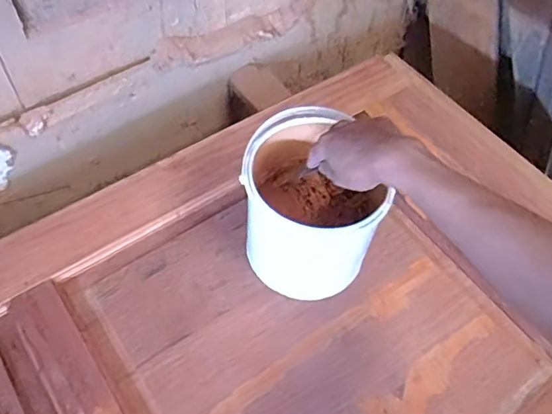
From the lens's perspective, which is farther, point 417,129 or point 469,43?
point 469,43

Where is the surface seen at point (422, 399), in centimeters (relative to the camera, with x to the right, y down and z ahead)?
(19.1, 25.1, 64.9)

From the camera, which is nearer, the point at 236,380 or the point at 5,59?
the point at 236,380

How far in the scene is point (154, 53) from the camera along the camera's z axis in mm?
910

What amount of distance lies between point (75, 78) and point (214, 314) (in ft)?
1.573

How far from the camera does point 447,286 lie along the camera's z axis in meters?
0.744

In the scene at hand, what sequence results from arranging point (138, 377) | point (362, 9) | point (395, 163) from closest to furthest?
point (395, 163) < point (138, 377) < point (362, 9)

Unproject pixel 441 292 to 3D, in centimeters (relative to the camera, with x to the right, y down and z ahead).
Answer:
(24.6, 12.7, 73.8)

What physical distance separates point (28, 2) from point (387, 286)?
2.189 ft

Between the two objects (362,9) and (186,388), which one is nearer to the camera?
(186,388)

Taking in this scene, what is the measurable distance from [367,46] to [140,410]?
1.055 m

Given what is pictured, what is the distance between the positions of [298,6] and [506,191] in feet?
1.923

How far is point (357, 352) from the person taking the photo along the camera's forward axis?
678 mm

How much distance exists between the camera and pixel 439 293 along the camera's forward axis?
2.416ft

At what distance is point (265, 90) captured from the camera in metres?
1.095

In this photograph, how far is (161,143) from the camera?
1.087 m

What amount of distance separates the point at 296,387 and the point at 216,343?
0.399ft

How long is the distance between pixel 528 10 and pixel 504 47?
11.0 centimetres

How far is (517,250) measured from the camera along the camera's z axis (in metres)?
0.401

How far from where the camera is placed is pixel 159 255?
0.743 metres

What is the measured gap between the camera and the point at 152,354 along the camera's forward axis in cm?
65.8

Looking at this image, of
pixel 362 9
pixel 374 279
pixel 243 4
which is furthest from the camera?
pixel 362 9

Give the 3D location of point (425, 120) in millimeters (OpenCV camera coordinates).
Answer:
(279, -162, 927)
